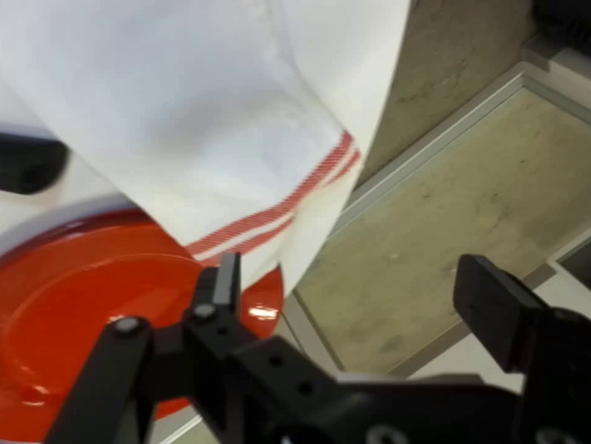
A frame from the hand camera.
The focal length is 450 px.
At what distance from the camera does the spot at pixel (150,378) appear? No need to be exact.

~4 inches

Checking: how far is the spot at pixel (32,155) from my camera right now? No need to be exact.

~8 inches

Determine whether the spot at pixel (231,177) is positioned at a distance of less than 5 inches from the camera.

no

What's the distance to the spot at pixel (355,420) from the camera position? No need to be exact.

~3 inches

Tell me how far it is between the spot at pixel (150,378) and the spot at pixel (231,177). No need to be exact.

~7 inches

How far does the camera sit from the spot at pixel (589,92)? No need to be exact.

~59 inches

